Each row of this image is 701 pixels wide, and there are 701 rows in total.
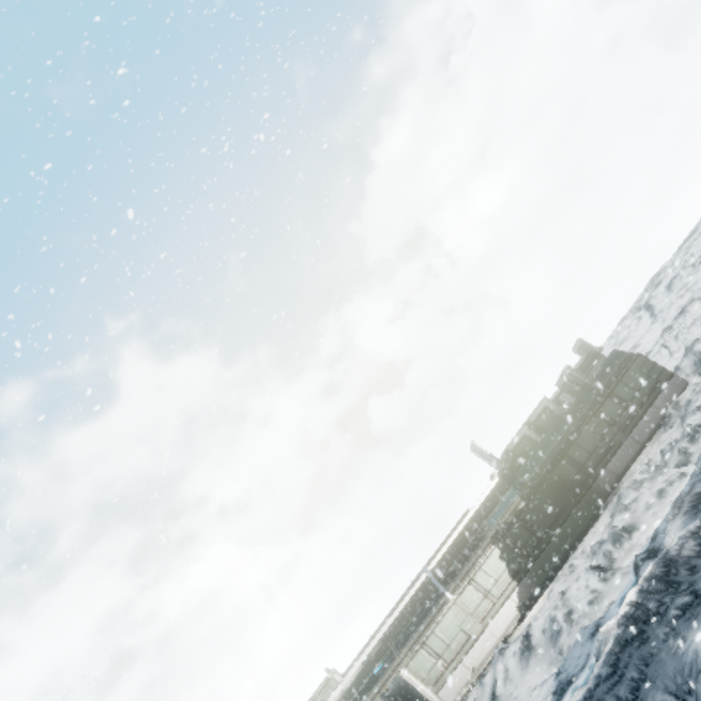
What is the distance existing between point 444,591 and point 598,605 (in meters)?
8.53

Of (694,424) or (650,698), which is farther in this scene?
(694,424)

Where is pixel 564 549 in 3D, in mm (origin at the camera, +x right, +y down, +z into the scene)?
(9582, 9034, 24735)

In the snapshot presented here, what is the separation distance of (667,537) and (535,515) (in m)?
12.4

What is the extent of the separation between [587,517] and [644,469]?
398 cm

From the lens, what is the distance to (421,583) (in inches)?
1107

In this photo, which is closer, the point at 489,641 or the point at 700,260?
the point at 489,641

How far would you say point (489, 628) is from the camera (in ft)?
79.6

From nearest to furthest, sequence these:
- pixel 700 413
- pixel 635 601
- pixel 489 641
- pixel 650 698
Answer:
pixel 650 698 → pixel 635 601 → pixel 700 413 → pixel 489 641

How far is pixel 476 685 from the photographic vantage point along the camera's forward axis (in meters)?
23.5

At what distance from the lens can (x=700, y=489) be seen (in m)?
14.0

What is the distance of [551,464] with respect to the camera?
2636cm

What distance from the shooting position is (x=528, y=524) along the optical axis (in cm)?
2538

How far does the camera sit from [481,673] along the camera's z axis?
23.7 metres

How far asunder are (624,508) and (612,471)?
14.3 ft

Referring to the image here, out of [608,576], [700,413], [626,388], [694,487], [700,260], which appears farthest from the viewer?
[700,260]

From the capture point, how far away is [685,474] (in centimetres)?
2022

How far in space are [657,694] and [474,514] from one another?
19.8 metres

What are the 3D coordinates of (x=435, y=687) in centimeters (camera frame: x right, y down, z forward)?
(383, 1508, 2389)

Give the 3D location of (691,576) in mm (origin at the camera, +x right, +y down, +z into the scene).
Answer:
(6702, 4496, 10840)

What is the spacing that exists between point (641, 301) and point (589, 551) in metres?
37.4

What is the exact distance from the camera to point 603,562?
20.3 m

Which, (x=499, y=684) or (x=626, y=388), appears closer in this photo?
(x=499, y=684)
